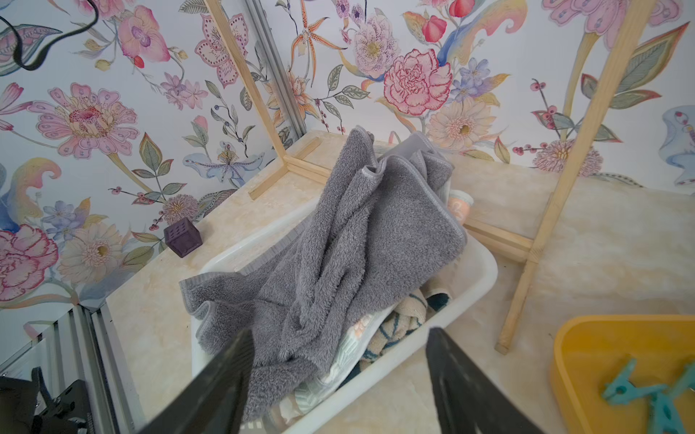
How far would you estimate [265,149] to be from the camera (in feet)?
2.683

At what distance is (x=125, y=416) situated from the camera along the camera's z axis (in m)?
0.380

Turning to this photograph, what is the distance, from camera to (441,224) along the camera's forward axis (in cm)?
25.6

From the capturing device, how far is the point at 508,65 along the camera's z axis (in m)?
0.406

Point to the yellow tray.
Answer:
[564, 357]

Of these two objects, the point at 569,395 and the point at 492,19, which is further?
the point at 492,19

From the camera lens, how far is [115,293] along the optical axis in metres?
0.553

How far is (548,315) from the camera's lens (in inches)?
12.25

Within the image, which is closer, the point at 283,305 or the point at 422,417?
the point at 422,417

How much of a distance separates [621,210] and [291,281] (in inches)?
20.45

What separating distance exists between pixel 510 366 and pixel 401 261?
7.30 inches

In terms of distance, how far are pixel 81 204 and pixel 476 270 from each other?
0.767 metres

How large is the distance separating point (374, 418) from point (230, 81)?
0.771 metres

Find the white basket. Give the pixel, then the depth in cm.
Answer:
[485, 270], 26.4 cm

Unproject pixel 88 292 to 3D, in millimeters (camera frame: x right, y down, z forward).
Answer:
(-600, 188, 579)

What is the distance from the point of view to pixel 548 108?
40.9 cm

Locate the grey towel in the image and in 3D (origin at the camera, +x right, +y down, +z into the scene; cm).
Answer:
(357, 244), at (2.1, 3.9, 28.3)

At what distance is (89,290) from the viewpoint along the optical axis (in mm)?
580

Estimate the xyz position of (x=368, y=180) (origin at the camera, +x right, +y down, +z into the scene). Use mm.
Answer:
(33, -29, 276)

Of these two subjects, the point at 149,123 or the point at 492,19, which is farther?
the point at 149,123
